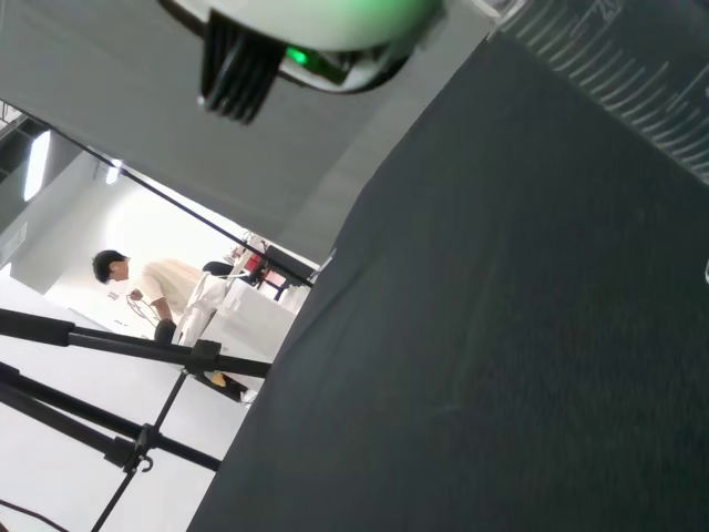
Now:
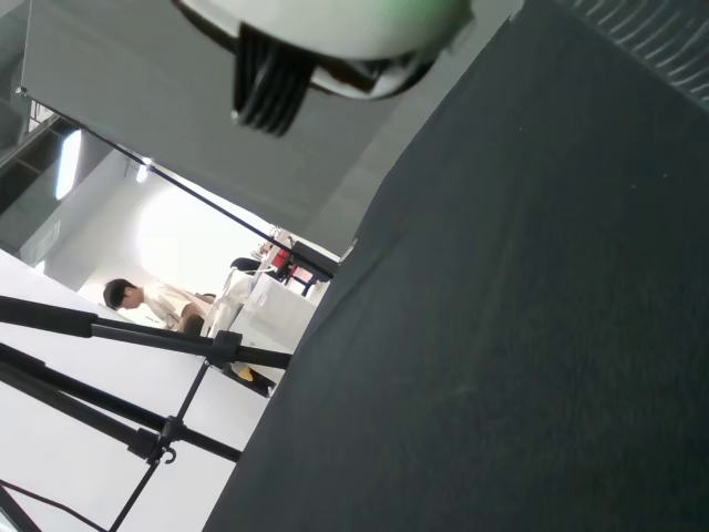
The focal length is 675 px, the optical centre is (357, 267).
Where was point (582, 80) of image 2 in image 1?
[559, 108]
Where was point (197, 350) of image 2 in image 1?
[175, 359]
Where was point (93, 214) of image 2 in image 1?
[62, 216]
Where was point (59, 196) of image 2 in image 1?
[26, 198]
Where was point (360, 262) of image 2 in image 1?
[340, 273]
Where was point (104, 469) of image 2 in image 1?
[74, 476]
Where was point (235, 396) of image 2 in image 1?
[210, 402]
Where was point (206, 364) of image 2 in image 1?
[185, 373]
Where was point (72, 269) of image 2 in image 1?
[40, 271]
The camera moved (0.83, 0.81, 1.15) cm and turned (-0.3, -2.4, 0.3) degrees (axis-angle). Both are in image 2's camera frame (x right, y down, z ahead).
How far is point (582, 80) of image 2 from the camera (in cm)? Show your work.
Match in image 1: (559, 108)
Lens distortion: small
Without the rotation = (559, 108) rotated by (0.3, 2.4, -0.3) degrees = (590, 101)
Disparity in y = 101 - 80 = 21 px
Pixels from centre = 101 - 267 = -166 px
Depth = (focal length * move down - pixels from centre * move ahead) / disparity = (675 * 0.81 - (-166) * 1.15) / 21 = (546.75 - (-190.9)) / 21 = 737.65 / 21 = 35.1 cm
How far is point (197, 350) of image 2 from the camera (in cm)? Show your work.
Match in image 1: (175, 359)
Lens distortion: small
Without the rotation = (175, 359) rotated by (0.3, 2.4, -0.3) degrees = (206, 355)
Disparity in x = 206 - 197 = 9 px, too small to triangulate
Depth ≈ 82.0 cm
